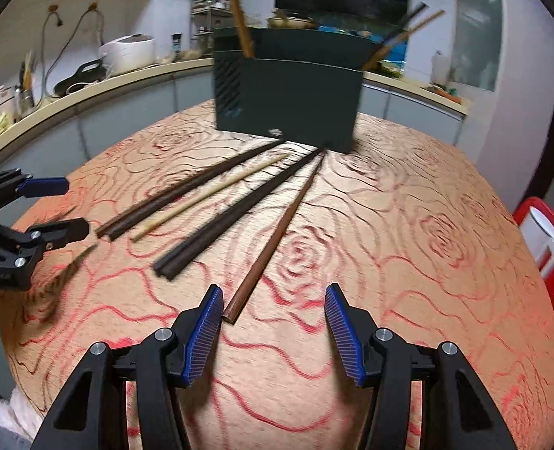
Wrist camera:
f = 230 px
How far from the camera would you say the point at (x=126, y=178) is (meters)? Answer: about 0.221m
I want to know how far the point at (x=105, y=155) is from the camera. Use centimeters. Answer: about 27.4cm
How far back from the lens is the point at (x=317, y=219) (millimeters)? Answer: about 185mm
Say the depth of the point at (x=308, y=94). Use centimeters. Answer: about 25.9cm
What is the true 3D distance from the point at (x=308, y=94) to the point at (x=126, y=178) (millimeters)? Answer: about 238mm
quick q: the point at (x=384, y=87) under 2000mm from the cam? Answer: yes
